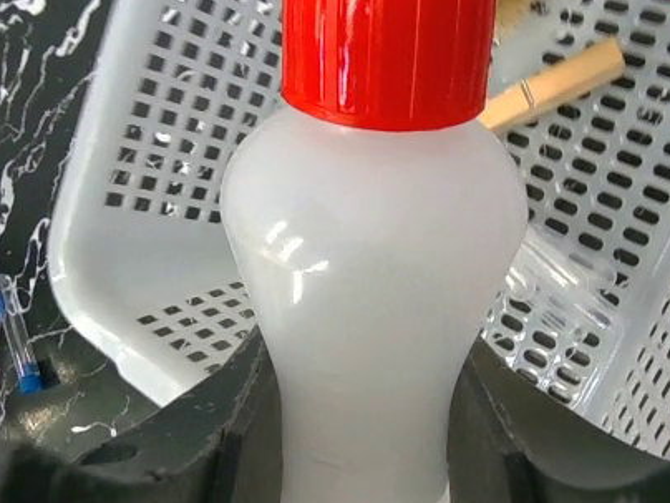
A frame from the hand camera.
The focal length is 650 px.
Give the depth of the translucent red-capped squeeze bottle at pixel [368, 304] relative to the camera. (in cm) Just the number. 9.5
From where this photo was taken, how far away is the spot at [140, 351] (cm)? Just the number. 26.5
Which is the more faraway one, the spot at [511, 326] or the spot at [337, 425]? spot at [511, 326]
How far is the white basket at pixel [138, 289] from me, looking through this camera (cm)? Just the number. 29.6
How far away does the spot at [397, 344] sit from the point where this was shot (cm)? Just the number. 10.0
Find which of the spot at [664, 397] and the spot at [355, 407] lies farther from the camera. spot at [664, 397]
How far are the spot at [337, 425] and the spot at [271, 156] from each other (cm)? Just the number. 4.7
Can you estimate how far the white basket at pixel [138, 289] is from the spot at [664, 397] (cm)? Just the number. 21.7
